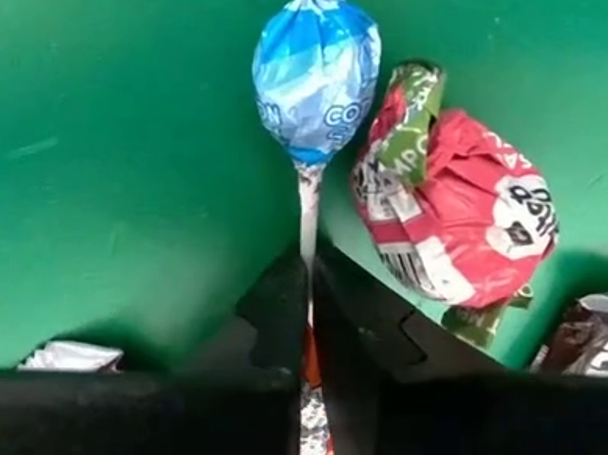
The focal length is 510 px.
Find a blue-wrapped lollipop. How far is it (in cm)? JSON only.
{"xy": [316, 66], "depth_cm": 7.6}
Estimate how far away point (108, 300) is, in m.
0.103
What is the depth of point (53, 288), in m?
0.101
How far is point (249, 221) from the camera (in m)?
0.100
